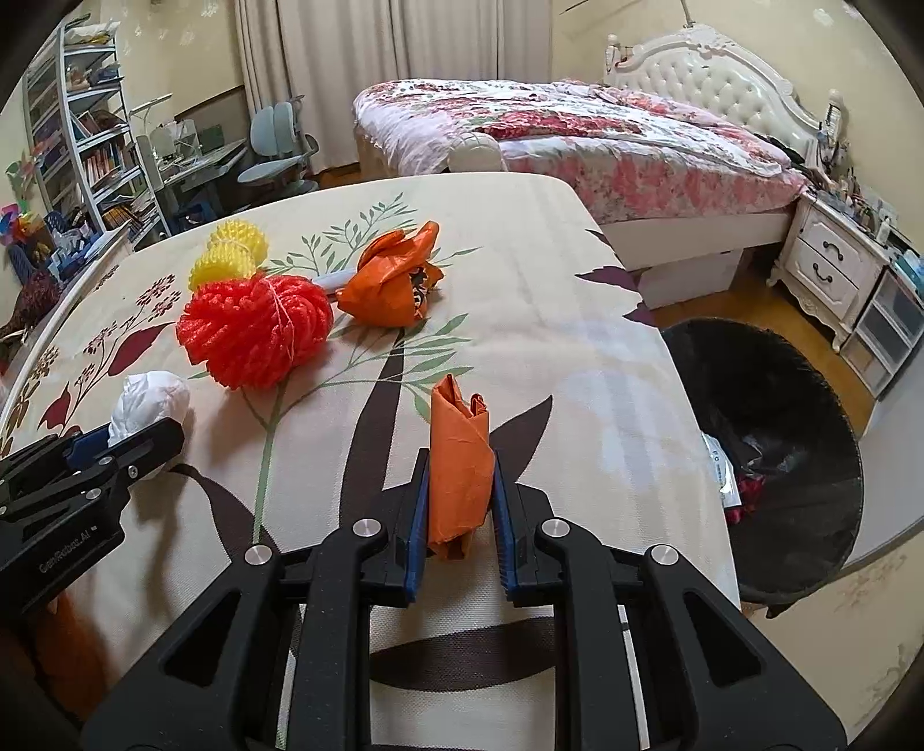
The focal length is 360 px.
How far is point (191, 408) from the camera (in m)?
0.158
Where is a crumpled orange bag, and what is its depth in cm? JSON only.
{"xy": [392, 277], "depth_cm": 17.3}
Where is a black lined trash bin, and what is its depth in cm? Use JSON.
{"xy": [768, 404], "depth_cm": 28.5}
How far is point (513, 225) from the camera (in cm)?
26.7
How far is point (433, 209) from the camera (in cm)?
29.3
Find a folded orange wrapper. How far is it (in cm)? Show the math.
Location: (458, 462)
Edge pixels: (429, 466), (494, 467)
Apparent size = sqrt((494 - 429)**2 + (467 - 466)**2) = 65 px
Actual size ~ 1.9 cm
Distance = focal length * actual size / apparent size = 360 * 1.9 / 65 = 10.5 cm
